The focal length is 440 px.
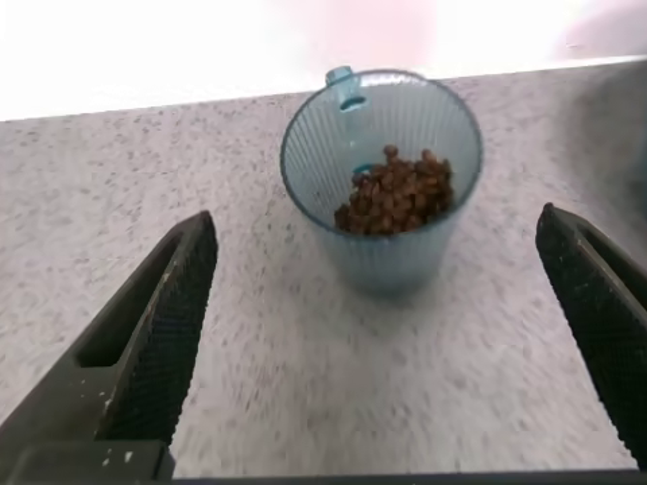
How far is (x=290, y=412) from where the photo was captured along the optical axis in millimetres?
249

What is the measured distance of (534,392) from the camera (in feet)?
0.762

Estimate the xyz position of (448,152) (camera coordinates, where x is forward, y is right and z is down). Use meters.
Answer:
(0.206, 0.060, -0.043)

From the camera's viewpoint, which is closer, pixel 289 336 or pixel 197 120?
pixel 289 336

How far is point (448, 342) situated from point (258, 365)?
0.371 ft

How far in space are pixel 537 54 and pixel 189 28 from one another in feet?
0.804

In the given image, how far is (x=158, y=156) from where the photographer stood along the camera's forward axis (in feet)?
1.105

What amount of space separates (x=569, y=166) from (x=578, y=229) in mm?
205

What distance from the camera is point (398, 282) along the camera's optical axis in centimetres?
23.4

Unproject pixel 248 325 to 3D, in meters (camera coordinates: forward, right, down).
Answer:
(0.273, -0.046, 0.052)

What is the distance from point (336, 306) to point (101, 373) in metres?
0.200

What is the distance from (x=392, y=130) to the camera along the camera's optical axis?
0.731 feet

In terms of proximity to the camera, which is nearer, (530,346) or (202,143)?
(530,346)

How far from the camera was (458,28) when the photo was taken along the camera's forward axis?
11.40 inches

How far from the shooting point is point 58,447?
2.51 inches

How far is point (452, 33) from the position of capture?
0.292 m

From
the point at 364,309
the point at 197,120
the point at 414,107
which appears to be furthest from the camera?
the point at 197,120

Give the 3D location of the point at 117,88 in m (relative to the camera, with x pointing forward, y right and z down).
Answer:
(0.342, -0.159, -0.120)

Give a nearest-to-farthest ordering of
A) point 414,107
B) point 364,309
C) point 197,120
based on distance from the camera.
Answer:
1. point 414,107
2. point 364,309
3. point 197,120

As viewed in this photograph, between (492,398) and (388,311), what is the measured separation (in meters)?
0.074

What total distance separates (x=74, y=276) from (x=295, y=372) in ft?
0.563

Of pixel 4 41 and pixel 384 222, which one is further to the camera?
pixel 4 41

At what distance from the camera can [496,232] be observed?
0.888ft
